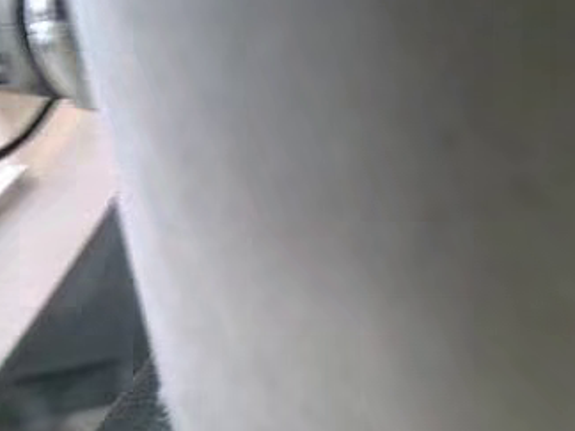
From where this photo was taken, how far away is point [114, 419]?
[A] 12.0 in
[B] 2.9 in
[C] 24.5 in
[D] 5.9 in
B
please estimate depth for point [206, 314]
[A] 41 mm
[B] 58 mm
B
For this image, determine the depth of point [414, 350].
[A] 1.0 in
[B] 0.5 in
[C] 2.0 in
C
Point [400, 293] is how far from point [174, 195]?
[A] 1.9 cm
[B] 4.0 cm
A
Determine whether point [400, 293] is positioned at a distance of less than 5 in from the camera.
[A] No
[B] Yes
B
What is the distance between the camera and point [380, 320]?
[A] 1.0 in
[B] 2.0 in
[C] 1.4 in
B
